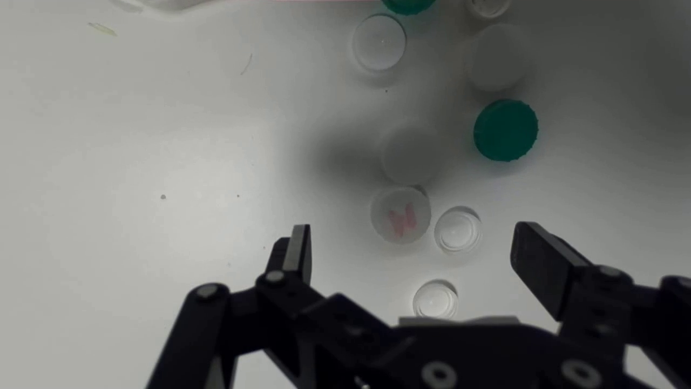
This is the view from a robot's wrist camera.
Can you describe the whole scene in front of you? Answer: I see a pale, smooth surface with a loose group of bottle caps, mostly white or clear with some green, and one has a reddish mark on it. My black gripper reaches in from the bottom of the view with its jaws open. There are also a few tiny dark specks on the surface, and the right side is in shadow.
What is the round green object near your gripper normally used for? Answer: It looks like a screw cap, which is normally used to close a bottle.
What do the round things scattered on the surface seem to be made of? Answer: They look like they are made of plastic.
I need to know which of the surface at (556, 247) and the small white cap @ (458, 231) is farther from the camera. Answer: Of the surface at (556, 247) and the small white cap @ (458, 231), the camera is farther from the small white cap @ (458, 231).
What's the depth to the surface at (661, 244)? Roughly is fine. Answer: The surface at (661, 244) is at a depth of 0.28 m.
